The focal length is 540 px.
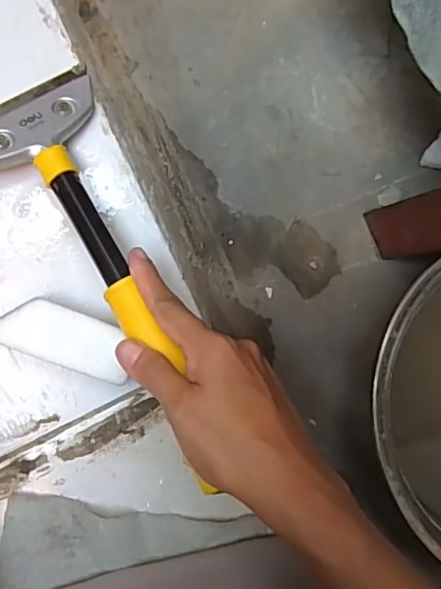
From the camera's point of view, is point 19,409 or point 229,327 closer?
point 19,409

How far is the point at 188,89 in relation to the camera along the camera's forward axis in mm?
399

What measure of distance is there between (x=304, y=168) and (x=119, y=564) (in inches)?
12.37

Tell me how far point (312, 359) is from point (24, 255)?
0.225 m

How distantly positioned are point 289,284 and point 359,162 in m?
0.112

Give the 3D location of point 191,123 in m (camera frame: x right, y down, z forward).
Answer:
(-0.023, -0.128, 0.399)

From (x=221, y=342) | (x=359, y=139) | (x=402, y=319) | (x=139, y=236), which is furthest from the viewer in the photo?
(x=359, y=139)

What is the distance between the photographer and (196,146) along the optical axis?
0.400 m

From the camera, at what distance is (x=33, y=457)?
363 mm

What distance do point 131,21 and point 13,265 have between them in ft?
0.662

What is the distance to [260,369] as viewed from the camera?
292 millimetres

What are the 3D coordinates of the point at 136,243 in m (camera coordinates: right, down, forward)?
(-0.061, -0.037, 0.384)

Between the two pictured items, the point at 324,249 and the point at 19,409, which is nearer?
the point at 19,409

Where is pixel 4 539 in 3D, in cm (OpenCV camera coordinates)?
(-14.6, 16.4, 35.2)

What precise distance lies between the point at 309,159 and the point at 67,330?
8.77 inches

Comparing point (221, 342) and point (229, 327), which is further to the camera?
point (229, 327)

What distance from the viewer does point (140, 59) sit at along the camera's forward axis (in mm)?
392

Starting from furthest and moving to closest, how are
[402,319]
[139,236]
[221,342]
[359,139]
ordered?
[359,139] > [139,236] > [402,319] > [221,342]

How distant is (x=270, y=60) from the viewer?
1.358 ft

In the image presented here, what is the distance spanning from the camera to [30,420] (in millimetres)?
363

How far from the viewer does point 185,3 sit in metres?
0.400

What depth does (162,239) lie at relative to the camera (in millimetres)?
391

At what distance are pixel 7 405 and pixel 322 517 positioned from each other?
0.722ft
